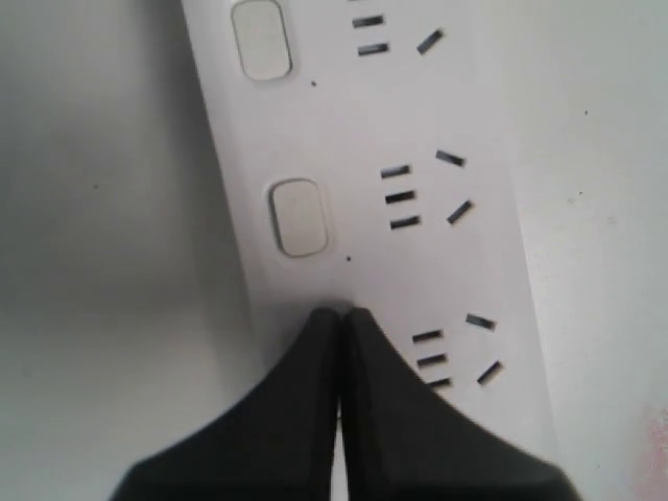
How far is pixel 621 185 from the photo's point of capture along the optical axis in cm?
14.7

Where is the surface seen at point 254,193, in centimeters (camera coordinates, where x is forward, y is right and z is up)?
(11.4, -1.7, 0.7)

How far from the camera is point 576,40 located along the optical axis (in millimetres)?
139

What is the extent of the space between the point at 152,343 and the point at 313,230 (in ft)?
0.17

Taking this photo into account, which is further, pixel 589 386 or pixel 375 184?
pixel 589 386

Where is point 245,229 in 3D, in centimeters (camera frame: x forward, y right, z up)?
(11.5, -1.9, 0.0)

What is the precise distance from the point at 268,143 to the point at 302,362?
0.160 ft

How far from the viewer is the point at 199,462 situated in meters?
0.06

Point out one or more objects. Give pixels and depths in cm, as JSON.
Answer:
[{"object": "switches", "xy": [297, 218], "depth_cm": 11.5}]

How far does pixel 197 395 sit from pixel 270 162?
0.07 metres

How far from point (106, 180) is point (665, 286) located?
0.16 meters

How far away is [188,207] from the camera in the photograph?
0.13 metres

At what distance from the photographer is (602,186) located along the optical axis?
146 mm

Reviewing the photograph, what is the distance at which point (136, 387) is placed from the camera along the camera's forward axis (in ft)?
0.43

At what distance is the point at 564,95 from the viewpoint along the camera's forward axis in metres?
0.14

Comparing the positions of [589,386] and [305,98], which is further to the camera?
[589,386]

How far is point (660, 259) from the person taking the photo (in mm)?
153

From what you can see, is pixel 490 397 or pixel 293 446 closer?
pixel 293 446
